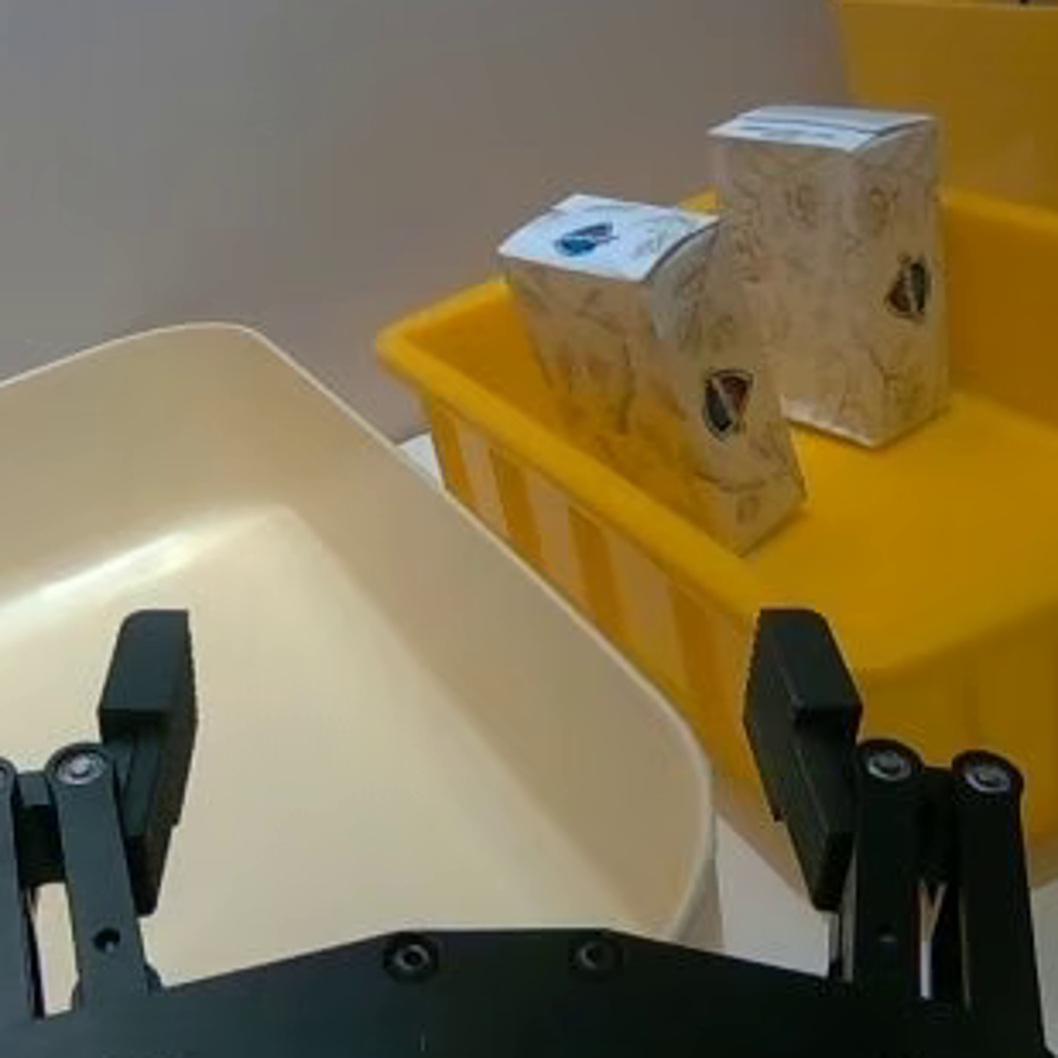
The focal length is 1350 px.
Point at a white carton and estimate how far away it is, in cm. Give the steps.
Position in the image: (830, 190)
Endpoints: (822, 108), (839, 433)
Apparent size = sqrt((839 - 822)^2 + (433 - 108)^2) = 325 px
Physical size ≈ 10.3 cm
Distance = focal length * physical size / apparent size = 1350 * 10.3 / 325 = 42.8 cm
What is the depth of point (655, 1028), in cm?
11.6
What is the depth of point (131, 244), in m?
0.469
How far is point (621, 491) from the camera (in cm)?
31.2
